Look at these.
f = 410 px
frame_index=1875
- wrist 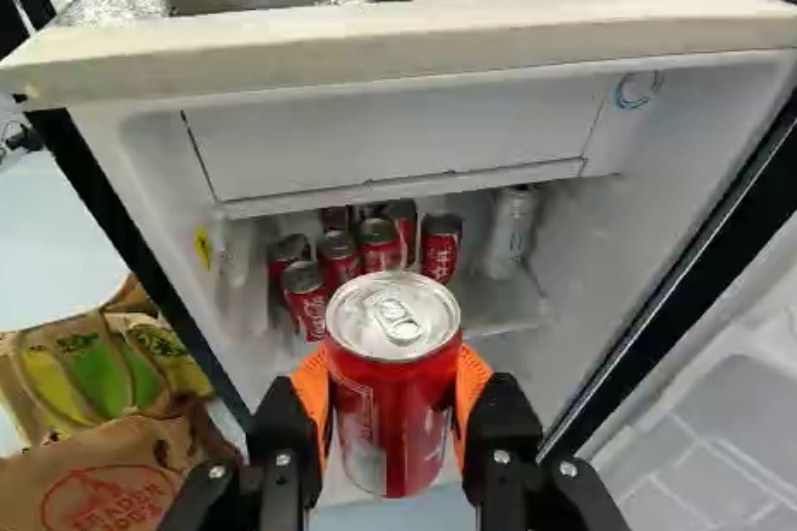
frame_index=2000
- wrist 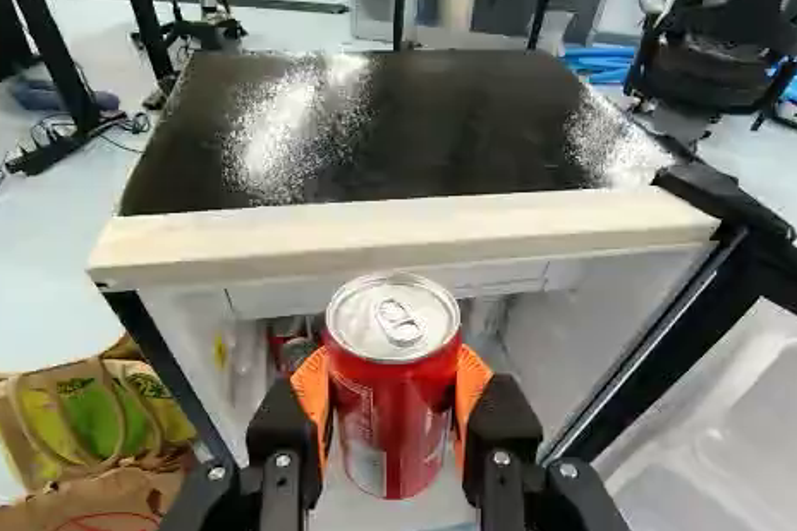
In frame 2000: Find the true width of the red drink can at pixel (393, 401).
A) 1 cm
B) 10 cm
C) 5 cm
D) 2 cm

C

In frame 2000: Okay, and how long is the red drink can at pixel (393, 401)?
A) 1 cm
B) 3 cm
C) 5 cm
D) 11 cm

D

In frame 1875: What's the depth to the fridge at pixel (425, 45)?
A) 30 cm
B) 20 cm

B

